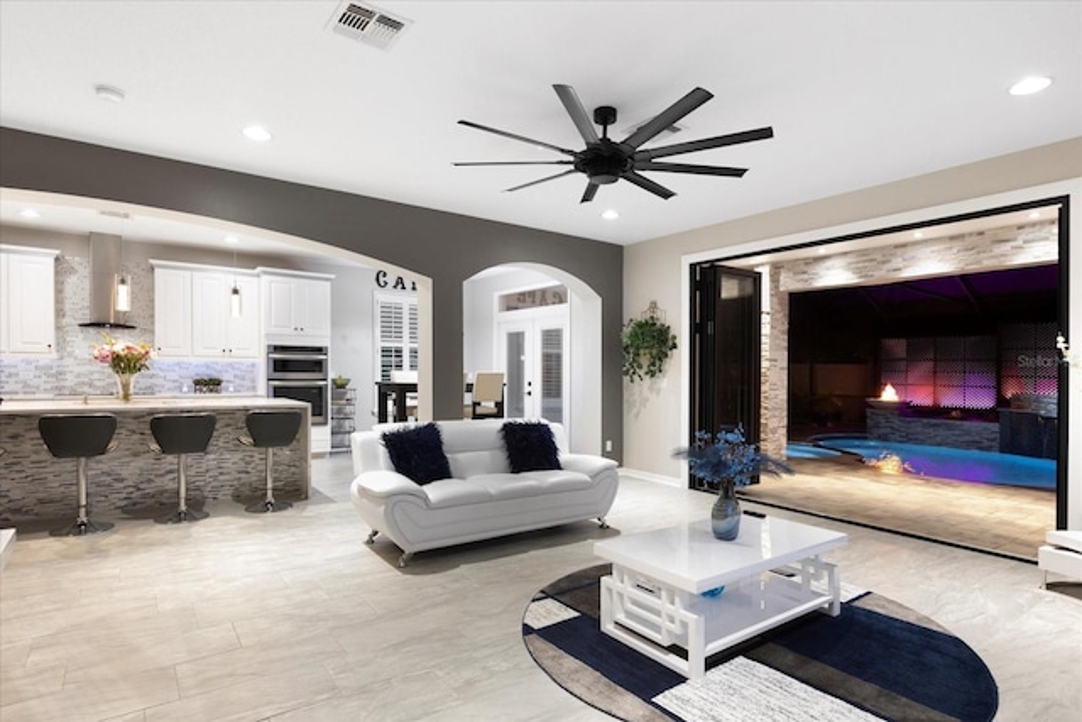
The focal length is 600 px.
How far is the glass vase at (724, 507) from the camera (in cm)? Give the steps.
Opposite edges: (731, 481), (722, 541)
Real size ≈ 31.8 cm
Size in pixels = √((731 - 722)² + (541 - 481)²) = 61 px
Distance = focal length × real size / size in pixels = 600 × 31.8 / 61 = 312.8 cm
